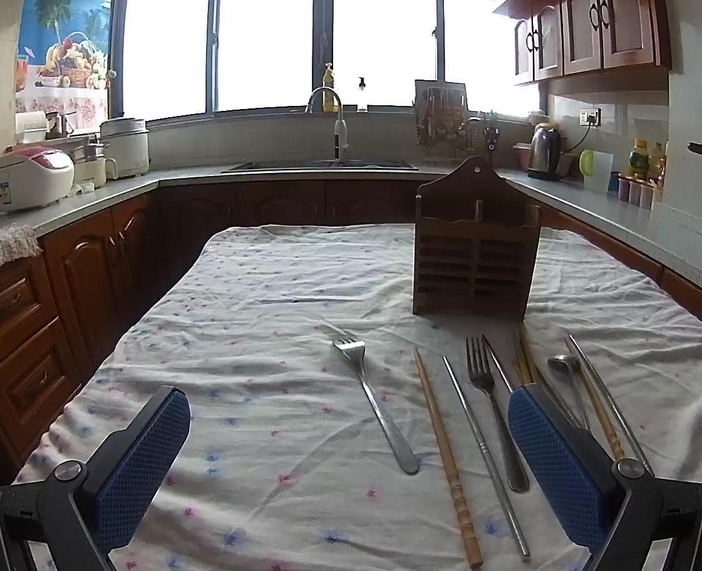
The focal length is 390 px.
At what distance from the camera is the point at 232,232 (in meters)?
0.836

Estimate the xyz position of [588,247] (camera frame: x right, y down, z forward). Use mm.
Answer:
(555, -85, 786)

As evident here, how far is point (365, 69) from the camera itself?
1.927m

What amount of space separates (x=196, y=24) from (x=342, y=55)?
3.025 ft

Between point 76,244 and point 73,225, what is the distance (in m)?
0.063

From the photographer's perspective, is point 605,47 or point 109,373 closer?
point 109,373

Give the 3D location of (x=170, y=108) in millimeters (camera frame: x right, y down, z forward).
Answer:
(-1111, -1087, 2032)

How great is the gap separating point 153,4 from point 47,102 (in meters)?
0.930

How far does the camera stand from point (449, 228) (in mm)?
467

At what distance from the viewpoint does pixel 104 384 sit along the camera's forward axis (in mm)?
344

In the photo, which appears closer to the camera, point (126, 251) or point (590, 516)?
point (590, 516)

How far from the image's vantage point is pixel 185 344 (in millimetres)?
431

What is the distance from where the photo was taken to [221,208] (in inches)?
63.29

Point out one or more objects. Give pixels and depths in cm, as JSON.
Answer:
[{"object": "sink tap", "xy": [339, 123], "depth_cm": 186.3}, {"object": "brown wooden utensil holder", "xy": [474, 252], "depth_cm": 47.4}, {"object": "cloth-covered table", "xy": [251, 323], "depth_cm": 48.3}, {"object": "lone fork", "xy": [374, 400], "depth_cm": 35.0}, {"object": "rice cooker", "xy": [30, 177], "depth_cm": 100.0}, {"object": "kettle", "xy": [544, 152], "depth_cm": 160.4}]

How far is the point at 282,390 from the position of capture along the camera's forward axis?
1.189 feet

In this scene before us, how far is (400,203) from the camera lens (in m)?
1.583

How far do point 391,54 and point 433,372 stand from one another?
203.3cm

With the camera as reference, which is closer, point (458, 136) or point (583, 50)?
point (583, 50)
